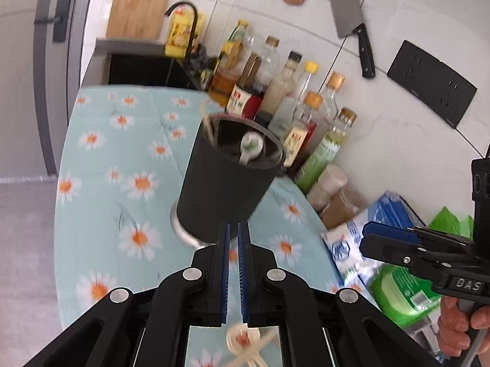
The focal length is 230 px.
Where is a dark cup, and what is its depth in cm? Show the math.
Pixel: (221, 190)
Opposite edges: (186, 169), (265, 192)
Span in pixels = √((265 - 186)² + (192 - 169)²) = 82 px
Physical span ≈ 9.7 cm
Distance from the camera = focal length · physical span / span in pixels = 230 · 9.7 / 82 = 27.2 cm
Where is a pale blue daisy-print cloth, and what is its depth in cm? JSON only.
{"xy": [129, 141], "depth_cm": 44.1}
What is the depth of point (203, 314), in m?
0.066
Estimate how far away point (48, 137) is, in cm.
102.2
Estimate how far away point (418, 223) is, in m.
0.302
